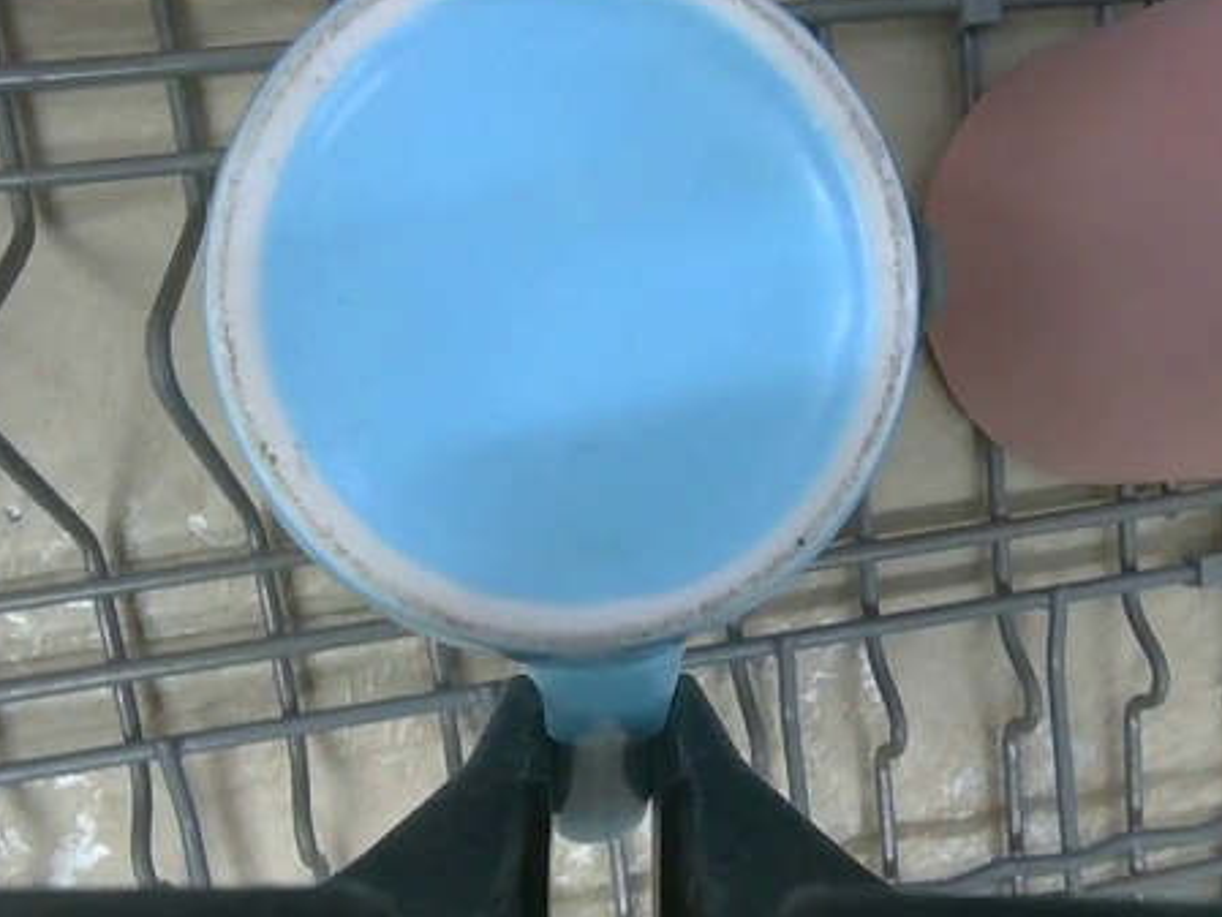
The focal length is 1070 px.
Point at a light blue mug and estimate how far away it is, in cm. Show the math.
Pixel: (564, 246)
Edge pixels: (267, 79), (850, 508)
Apparent size = sqrt((850 - 267)**2 + (508 - 79)**2) = 724 px
True size ~ 6.3 cm
Distance = focal length * true size / apparent size = 1070 * 6.3 / 724 = 9.3 cm
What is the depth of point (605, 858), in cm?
22.2
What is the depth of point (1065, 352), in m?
0.173
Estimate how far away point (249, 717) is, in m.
0.204
